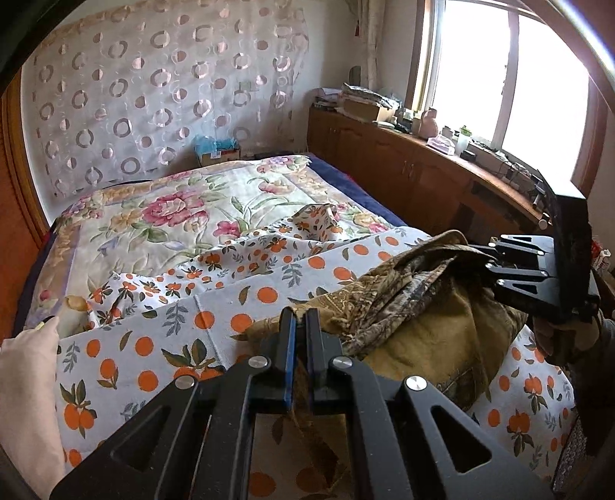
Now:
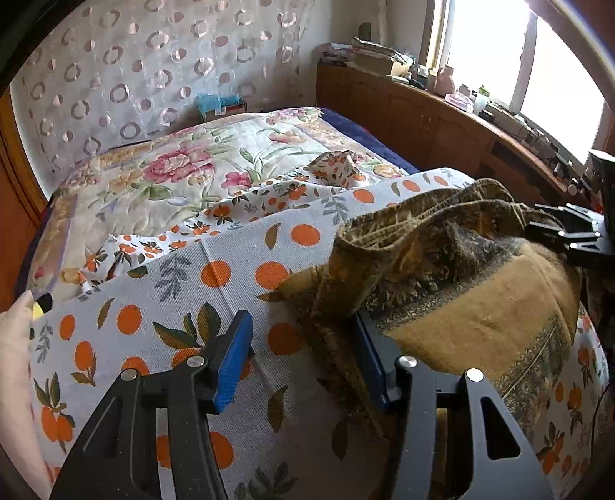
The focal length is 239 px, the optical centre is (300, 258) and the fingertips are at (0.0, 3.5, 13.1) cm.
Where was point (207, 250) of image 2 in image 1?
[199, 303]
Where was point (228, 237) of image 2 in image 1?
[213, 294]
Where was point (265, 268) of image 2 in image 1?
[237, 317]
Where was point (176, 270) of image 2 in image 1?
[177, 315]
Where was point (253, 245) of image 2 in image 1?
[230, 301]
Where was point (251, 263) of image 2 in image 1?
[228, 313]
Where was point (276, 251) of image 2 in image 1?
[245, 306]
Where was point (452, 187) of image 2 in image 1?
[401, 247]
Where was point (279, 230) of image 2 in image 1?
[249, 291]
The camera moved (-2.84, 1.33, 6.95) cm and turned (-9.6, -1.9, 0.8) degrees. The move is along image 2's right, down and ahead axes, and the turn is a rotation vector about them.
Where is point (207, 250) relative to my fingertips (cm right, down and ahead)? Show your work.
In image 1: (199, 303)
Lens distortion: too large to triangulate
Estimated depth ≈ 15.1 cm
Right of the camera ≈ -6.2 cm
Down from the camera ≈ -0.5 cm
Offset = (right, down, depth) - fingertips = (-6.2, -0.5, 15.1) - (0.0, 3.5, 13.1) = (-6.2, -4.0, 2.0) cm
Between the fingers? no
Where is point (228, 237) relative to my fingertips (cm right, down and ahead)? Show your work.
In image 1: (213, 294)
Lens distortion: too large to triangulate
Estimated depth ≈ 16.1 cm
Right of the camera ≈ -5.1 cm
Down from the camera ≈ -1.5 cm
Offset = (right, down, depth) - fingertips = (-5.1, -1.5, 16.1) - (0.0, 3.5, 13.1) = (-5.1, -5.0, 3.0) cm
Between the fingers? no
